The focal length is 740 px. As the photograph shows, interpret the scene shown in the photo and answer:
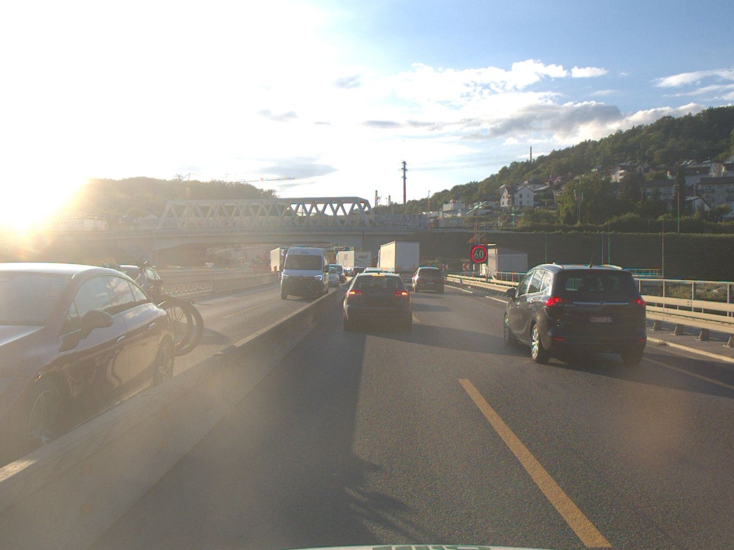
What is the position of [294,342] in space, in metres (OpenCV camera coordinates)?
(-1.37, 1.21, 14.06)

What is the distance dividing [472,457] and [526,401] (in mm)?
2907

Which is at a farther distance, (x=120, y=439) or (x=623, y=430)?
(x=623, y=430)

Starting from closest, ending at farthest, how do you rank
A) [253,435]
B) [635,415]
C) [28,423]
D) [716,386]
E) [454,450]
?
[28,423], [454,450], [253,435], [635,415], [716,386]

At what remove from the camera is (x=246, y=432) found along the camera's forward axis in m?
7.01

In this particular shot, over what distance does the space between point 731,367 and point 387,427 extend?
7.69m

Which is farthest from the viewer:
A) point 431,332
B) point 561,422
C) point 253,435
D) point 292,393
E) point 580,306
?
point 431,332

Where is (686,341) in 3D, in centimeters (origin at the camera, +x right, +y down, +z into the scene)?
(686, 137, 1573)

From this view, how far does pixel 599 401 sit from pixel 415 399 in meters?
2.18

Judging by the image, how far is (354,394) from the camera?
9151 millimetres

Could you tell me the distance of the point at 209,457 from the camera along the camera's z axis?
6.25 m

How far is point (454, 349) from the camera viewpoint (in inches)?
568

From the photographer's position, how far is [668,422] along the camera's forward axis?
25.2 feet

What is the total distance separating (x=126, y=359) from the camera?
23.0 feet

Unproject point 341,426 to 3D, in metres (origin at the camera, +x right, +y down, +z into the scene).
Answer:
(-0.25, 1.41, 7.30)

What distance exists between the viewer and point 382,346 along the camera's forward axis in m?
15.0

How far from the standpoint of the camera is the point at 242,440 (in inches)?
260

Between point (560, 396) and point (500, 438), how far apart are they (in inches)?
104

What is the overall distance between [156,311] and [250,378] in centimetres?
141

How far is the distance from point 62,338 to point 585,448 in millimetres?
4532

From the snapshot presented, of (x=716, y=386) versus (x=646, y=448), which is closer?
(x=646, y=448)

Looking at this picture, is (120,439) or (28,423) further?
(28,423)

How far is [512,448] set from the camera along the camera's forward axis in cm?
642
